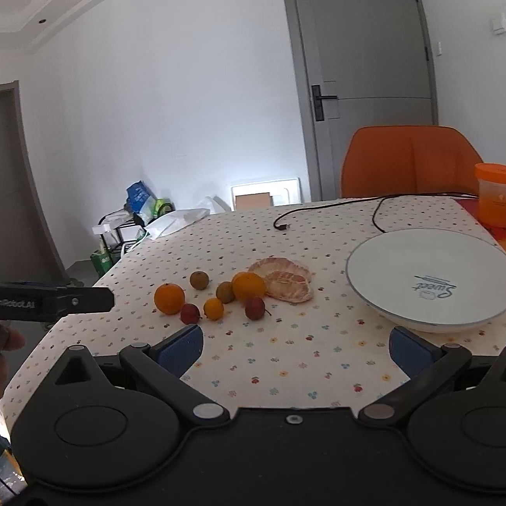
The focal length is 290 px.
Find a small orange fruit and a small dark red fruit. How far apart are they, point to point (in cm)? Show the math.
Small orange fruit: pixel (170, 295), depth: about 33.7 cm
Small dark red fruit: pixel (189, 316), depth: about 31.6 cm
Difference in the image plane: about 4.0 cm
Depth difference = 33.7 - 31.6 = 2.1 cm
Total distance = sqrt(difference in the image plane^2 + depth difference^2) = sqrt(4.0^2 + 2.1^2) = 4.5 cm
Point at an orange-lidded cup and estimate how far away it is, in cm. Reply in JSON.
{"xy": [499, 182], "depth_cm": 40.6}
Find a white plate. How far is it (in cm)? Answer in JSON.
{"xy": [434, 280], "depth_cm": 32.5}
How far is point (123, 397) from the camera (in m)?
0.054
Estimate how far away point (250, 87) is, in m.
1.590
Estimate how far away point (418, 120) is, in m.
1.586
